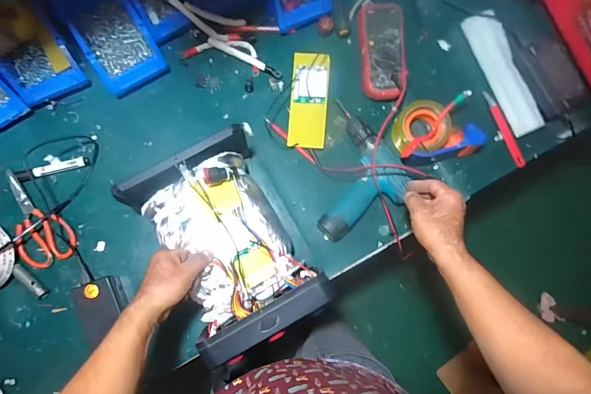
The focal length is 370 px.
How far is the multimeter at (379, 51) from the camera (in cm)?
71.4
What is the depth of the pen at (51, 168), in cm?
67.2
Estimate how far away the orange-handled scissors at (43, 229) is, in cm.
66.6
